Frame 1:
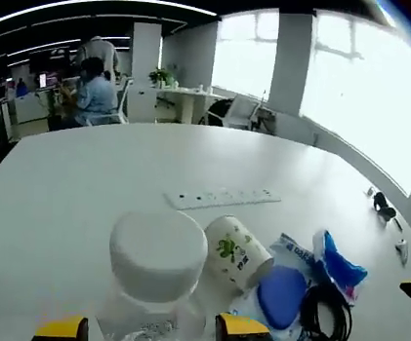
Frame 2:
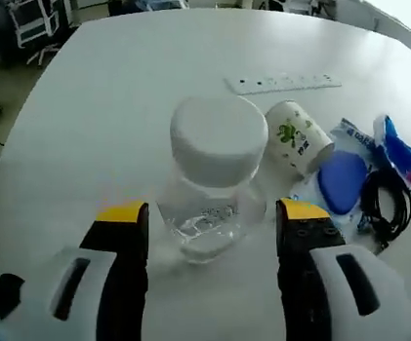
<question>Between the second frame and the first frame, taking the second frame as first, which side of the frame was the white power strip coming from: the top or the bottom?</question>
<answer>the top</answer>
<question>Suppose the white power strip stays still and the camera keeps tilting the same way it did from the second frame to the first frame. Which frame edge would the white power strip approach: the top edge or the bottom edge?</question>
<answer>the bottom edge</answer>
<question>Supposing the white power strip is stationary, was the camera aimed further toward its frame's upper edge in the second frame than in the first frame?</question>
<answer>no</answer>
